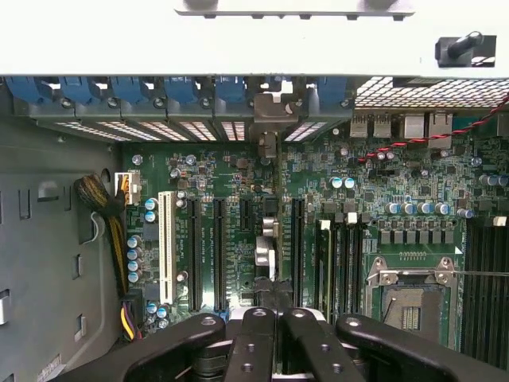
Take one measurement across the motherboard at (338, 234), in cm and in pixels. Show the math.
True size ~ 27.9 cm
Opposite edges: (126, 223), (470, 241)
Size in the image = sqrt((470 - 126)**2 + (241 - 223)**2) = 344 px
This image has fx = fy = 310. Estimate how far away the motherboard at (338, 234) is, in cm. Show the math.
Depth = focal length * true size / size in the image = 310 * 27.9 / 344 = 25.1 cm
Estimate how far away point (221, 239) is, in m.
0.247
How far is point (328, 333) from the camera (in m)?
0.096
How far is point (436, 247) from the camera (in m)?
0.254
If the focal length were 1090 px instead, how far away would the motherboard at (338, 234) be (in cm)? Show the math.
Depth = focal length * true size / size in the image = 1090 * 27.9 / 344 = 88.4 cm
